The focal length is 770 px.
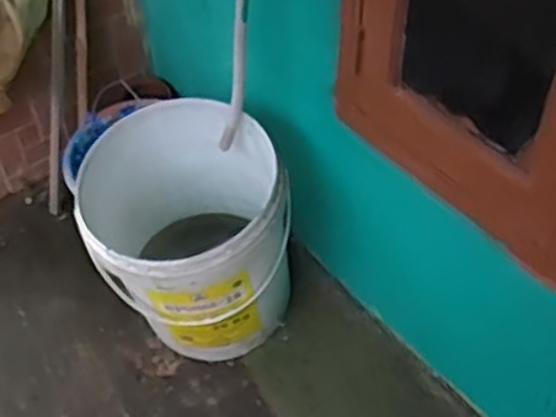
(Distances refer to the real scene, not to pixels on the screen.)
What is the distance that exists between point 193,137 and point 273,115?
156 millimetres

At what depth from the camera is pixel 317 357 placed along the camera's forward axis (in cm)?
135.1

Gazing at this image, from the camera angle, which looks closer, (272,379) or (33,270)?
(272,379)

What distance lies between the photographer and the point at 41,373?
1.384m

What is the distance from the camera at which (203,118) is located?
49.65 inches

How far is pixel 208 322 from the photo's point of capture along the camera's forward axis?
1.231 m

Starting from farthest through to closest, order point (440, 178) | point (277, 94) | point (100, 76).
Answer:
point (100, 76), point (277, 94), point (440, 178)

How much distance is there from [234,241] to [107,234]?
23.2cm

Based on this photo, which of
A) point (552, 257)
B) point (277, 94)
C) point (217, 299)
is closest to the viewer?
point (552, 257)

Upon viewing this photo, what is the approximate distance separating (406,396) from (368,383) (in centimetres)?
6.8

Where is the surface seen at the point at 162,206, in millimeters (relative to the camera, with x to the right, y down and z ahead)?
(-206, -4, 1383)

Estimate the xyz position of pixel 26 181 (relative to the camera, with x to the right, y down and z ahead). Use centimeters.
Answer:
(-54.7, -5.9, 167.5)

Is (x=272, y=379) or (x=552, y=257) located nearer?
(x=552, y=257)

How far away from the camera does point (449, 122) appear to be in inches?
39.08

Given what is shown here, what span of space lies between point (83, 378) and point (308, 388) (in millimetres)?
405

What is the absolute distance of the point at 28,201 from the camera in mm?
1659

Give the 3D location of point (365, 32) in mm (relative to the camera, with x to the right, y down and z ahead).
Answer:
(119, -238, 1045)

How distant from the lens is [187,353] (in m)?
1.404

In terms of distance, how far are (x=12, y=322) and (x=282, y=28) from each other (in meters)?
0.760

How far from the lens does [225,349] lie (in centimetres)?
138.8

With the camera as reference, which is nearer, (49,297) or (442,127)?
(442,127)

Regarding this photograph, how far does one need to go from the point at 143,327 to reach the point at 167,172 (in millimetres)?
309

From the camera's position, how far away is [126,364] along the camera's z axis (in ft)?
4.578
